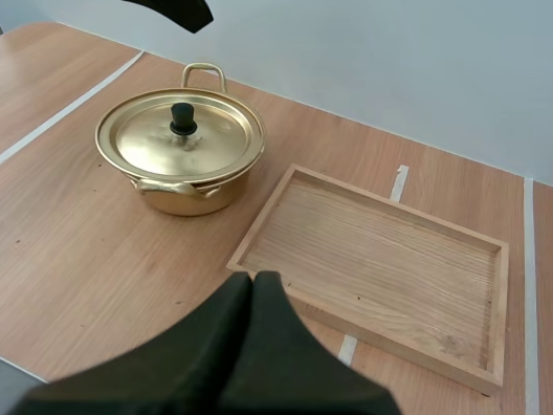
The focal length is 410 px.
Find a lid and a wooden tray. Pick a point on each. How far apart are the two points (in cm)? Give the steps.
Lid: pixel (180, 137), depth ≈ 41.9 cm
Wooden tray: pixel (382, 260), depth ≈ 42.5 cm
Offset across the image ≈ 24.6 cm
Depth offset = 42.5 − 41.9 = 0.6 cm
Total distance = √(offset across the image² + depth offset²) = √(24.6² + 0.6²) = 24.6 cm
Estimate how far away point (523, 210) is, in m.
0.51
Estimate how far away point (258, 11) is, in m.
0.54
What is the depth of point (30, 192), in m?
0.45
